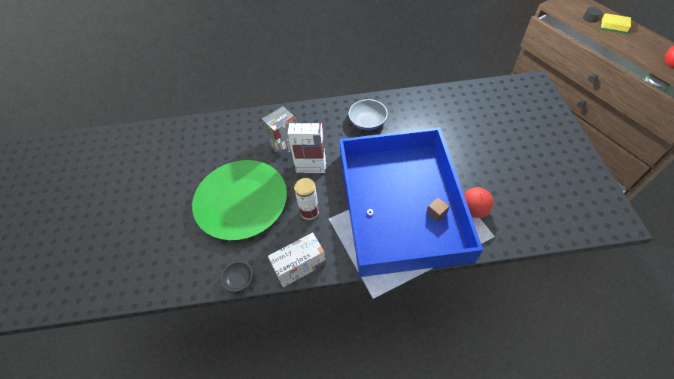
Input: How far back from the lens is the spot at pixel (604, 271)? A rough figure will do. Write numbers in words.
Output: One thousand seven hundred four millimetres
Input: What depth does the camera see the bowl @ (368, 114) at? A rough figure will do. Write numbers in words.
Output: One thousand three hundred sixteen millimetres
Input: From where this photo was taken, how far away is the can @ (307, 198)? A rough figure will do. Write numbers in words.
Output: One thousand fifteen millimetres
